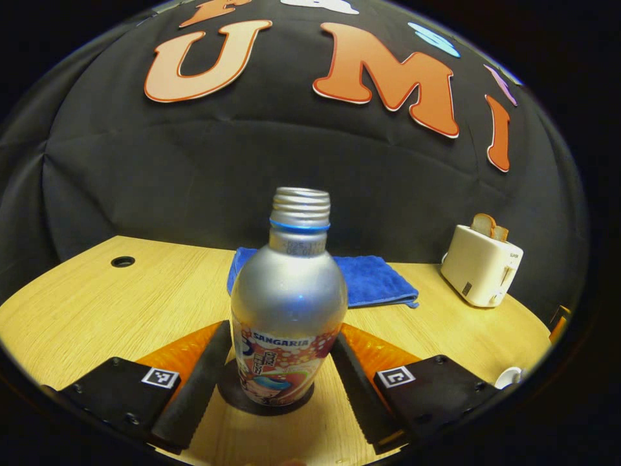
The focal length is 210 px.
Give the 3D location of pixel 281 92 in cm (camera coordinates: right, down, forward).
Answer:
(-4.0, -30.2, 30.3)

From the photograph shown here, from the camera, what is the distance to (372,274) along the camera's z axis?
0.396 m

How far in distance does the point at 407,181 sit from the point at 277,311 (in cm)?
44.6

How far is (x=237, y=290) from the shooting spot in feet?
0.305

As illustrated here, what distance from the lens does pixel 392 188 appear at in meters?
0.423

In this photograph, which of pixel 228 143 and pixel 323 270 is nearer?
pixel 323 270

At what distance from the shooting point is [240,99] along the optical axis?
29.9cm

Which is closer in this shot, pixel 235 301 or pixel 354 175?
pixel 235 301

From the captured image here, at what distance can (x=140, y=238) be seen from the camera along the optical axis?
1.300ft

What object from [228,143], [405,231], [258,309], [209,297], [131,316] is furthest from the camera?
[405,231]

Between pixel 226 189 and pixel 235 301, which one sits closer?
pixel 235 301

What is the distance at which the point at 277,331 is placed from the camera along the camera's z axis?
0.273ft

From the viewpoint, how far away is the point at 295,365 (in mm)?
93

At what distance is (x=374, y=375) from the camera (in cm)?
7.7

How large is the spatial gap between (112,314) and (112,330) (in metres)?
0.035

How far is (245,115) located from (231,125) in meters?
0.035

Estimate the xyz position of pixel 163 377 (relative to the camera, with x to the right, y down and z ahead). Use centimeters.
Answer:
(-6.2, 7.5, 5.2)

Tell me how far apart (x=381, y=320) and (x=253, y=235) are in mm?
311

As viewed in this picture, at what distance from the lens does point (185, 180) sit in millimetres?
355

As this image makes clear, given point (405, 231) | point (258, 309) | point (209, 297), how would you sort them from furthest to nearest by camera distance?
point (405, 231)
point (209, 297)
point (258, 309)

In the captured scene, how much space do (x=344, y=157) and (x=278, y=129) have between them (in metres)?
0.138

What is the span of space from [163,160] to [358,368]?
48.0cm

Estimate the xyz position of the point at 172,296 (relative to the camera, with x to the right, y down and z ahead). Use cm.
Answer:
(-20.4, 11.1, 24.7)
